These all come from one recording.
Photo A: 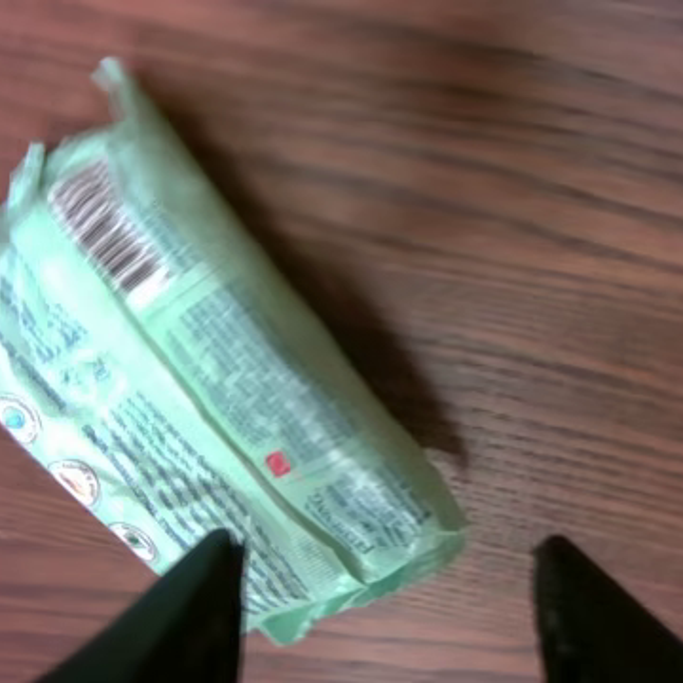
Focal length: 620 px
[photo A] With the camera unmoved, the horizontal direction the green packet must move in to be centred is right.
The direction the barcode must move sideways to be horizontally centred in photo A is right.
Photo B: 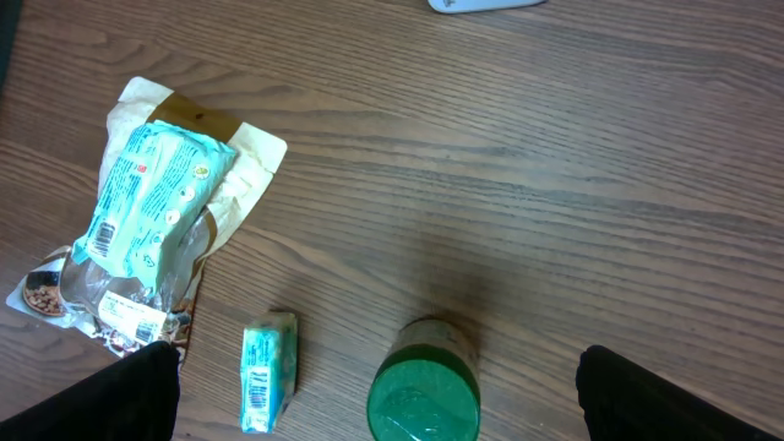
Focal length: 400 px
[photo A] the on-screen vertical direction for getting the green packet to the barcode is up
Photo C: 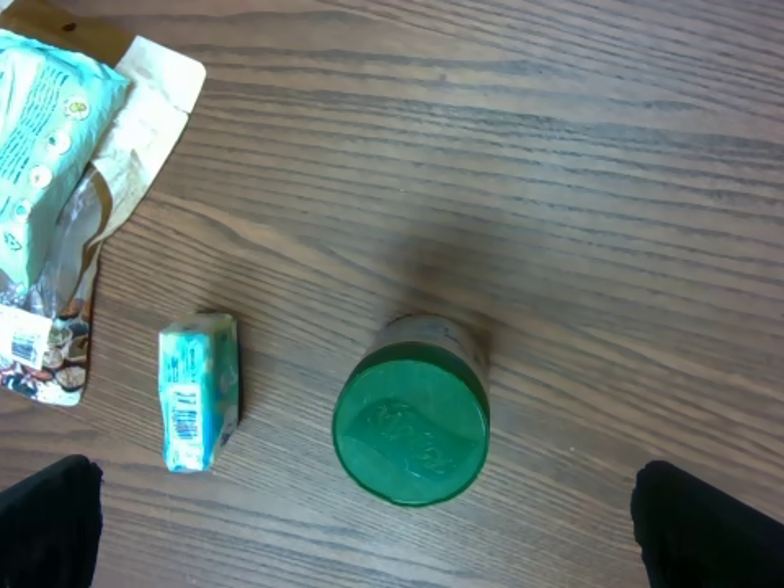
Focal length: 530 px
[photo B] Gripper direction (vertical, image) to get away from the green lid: up.
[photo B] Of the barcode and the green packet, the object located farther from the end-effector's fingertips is the barcode.
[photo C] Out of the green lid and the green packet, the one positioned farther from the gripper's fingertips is the green packet.
